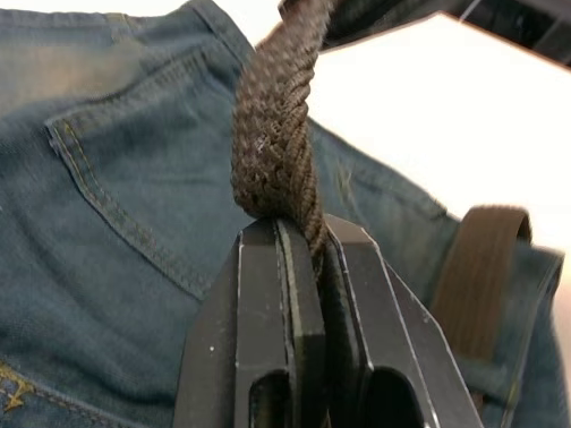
Measured from the camera, is the braid seen at <274, 130> farther than the spot at <25, 409>?
=> no
Find the distance between the spot at <205, 203> and the camera. In centimeters, please. No need to be exact.
=> 23
How far apart, point to point, are the braid seen at <274, 130> and the spot at <108, 369>? In centimeters, please. No need to be exact.
=> 13
